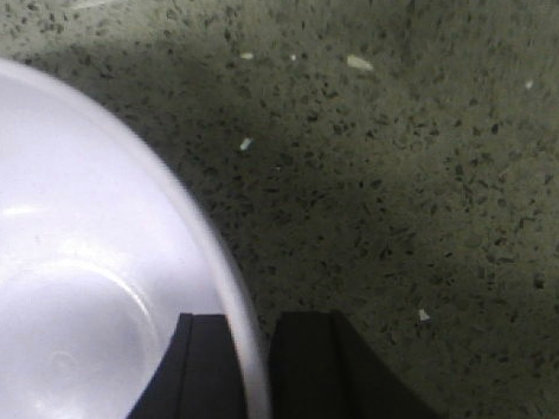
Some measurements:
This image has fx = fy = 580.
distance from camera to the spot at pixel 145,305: 148 millimeters
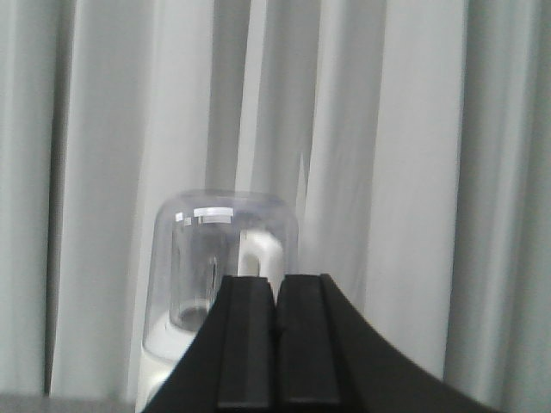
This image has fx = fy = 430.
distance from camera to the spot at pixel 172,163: 670 millimeters
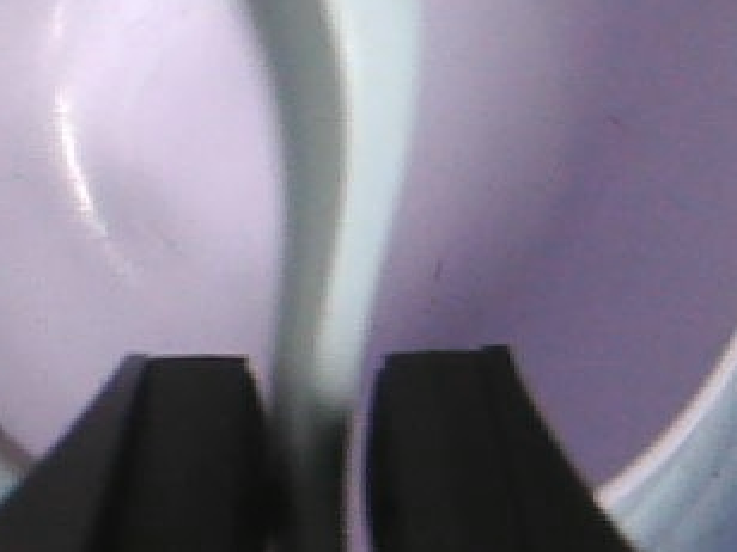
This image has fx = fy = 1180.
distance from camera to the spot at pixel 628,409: 171 millimeters
